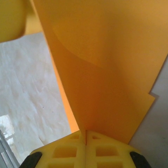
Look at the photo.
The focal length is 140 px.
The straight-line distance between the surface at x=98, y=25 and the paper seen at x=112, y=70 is 0.028 meters.
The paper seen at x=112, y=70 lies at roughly 0.081 meters from the camera.
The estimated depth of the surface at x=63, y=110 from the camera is 0.117 meters.
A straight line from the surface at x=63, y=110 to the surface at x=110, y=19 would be 0.078 meters long.
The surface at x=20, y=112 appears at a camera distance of 0.179 meters.
